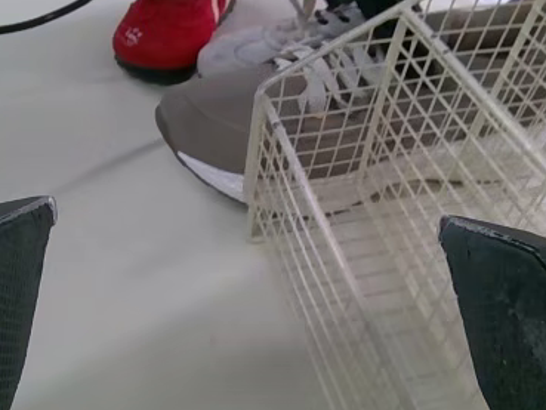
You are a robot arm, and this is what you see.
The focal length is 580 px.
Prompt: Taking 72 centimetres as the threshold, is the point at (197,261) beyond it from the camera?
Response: No

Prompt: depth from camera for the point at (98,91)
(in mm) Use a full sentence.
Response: The point at (98,91) lies at roughly 408 millimetres from the camera.

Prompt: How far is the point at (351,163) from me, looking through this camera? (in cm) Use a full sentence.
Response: The point at (351,163) lies at roughly 33.1 centimetres from the camera.

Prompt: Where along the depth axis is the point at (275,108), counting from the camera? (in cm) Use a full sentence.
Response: The point at (275,108) sits 28.5 centimetres from the camera.

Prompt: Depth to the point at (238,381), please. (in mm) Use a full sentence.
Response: Looking through the camera, the point at (238,381) is about 267 millimetres away.

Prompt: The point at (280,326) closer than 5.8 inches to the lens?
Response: No

